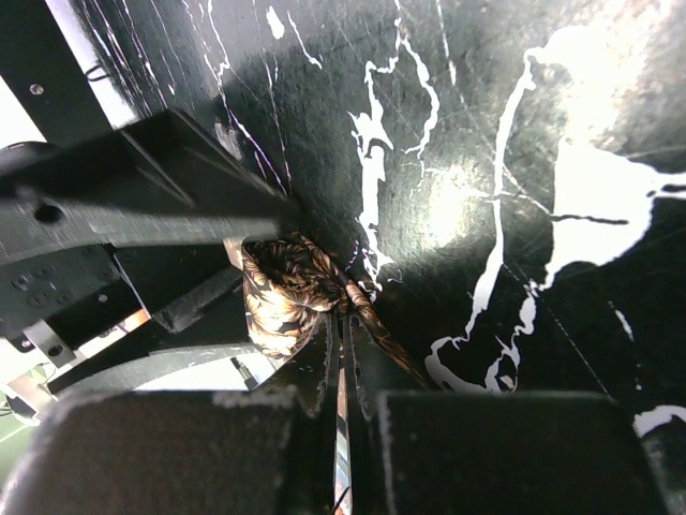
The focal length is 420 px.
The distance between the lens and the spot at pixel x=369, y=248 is 11.7 centimeters.
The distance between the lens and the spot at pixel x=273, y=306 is 14.1 centimeters.
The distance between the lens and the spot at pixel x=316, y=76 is 9.3 centimeters.
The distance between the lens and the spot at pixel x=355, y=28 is 7.5 centimeters.
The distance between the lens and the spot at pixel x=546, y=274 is 6.8 centimeters.
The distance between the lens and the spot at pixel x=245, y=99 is 13.4 centimeters.
